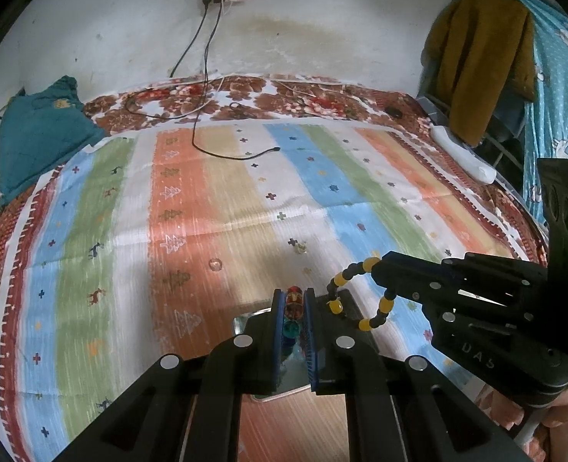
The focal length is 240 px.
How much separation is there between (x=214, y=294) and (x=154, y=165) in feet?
1.155

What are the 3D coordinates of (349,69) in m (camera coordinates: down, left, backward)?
(-0.814, -0.317, -0.948)

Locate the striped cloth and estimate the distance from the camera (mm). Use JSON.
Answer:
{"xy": [212, 217], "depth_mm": 400}

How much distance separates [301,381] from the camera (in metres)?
0.242

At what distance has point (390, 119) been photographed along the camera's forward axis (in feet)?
3.087

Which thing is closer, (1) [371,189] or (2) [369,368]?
(2) [369,368]

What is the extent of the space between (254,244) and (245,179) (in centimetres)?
17.3

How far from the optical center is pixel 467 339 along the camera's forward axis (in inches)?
2.82

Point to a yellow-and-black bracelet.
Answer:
[360,294]

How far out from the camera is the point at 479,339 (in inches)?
2.67

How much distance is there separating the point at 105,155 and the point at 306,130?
60.3 centimetres

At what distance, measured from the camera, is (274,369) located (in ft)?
0.210

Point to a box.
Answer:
(241, 325)

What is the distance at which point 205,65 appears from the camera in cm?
76.5

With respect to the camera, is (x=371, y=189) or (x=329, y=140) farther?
(x=329, y=140)

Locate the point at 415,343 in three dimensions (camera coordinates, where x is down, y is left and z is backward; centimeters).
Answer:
(16.8, -19.7, -28.6)

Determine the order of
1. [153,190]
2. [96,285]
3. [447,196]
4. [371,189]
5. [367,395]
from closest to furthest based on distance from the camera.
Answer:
[367,395] → [96,285] → [153,190] → [371,189] → [447,196]

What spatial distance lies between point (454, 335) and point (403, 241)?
0.395 metres

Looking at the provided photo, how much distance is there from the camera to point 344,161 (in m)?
0.604

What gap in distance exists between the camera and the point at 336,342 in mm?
72
